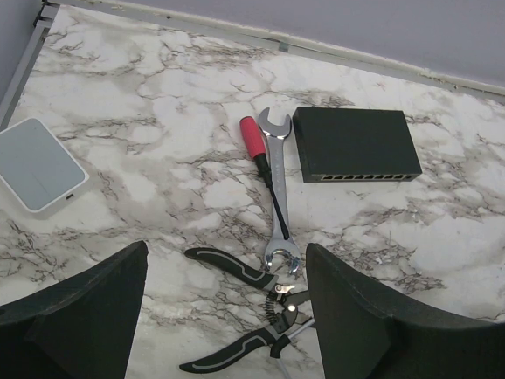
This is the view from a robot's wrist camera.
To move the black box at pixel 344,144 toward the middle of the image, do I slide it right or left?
left
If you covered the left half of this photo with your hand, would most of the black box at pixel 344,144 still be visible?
yes
